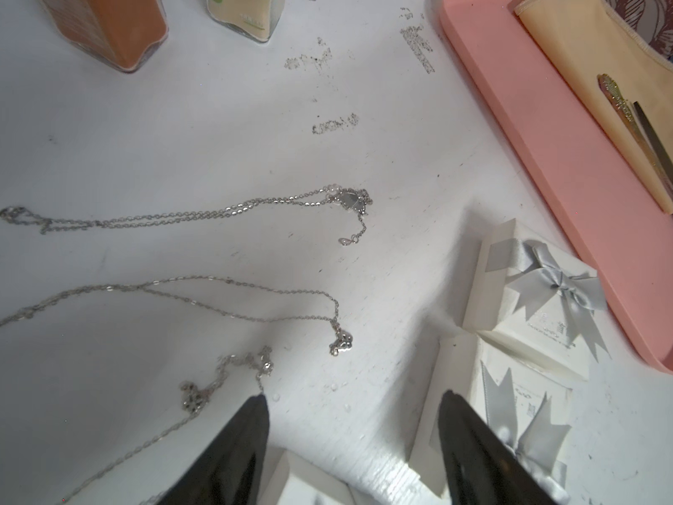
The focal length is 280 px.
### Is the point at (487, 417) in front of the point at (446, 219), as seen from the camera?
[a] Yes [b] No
[a]

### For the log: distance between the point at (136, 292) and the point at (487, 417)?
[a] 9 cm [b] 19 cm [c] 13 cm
[b]

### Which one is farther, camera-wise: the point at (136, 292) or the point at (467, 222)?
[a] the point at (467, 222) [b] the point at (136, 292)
[a]

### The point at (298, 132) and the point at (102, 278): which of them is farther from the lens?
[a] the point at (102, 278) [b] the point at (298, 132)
[b]

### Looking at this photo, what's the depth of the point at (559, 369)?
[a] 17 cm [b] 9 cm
[a]

